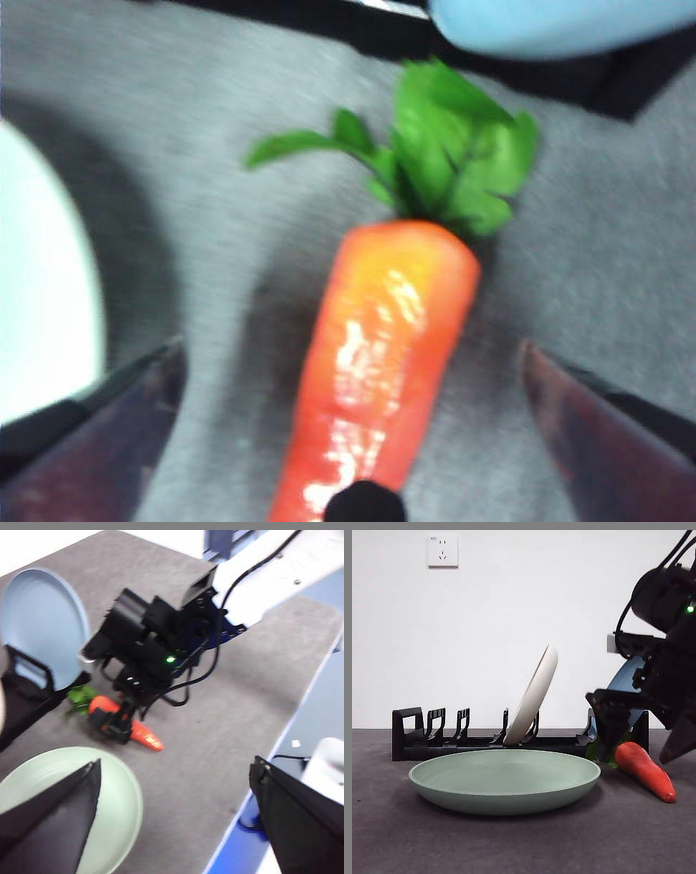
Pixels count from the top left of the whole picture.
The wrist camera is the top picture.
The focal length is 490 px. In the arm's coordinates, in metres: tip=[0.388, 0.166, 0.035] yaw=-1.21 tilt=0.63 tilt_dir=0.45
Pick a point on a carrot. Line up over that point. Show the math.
Carrot: pixel (380, 348)
Where the gripper would land: (356, 354)
Offset right in the image ≈ 0.007 m
Offset up in the image ≈ 0.001 m
Image right, in the arm's axes = (cos(yaw), sin(yaw)) = (cos(-1.21), sin(-1.21)) = (0.353, -0.936)
Image up, in the arm's axes = (-sin(yaw), cos(yaw)) = (0.936, 0.353)
Move = offset right × image right + offset up × image up = 0.007 × (0.353, -0.936) + 0.001 × (0.936, 0.353) = (0.003, -0.006) m
Target = tip + move = (0.388, 0.166) + (0.003, -0.006) = (0.391, 0.160) m
Length of the move = √(0.003² + (-0.006)²) = 0.007 m
Already lined up (within 0.02 m)? 0.007 < 0.02, so yes
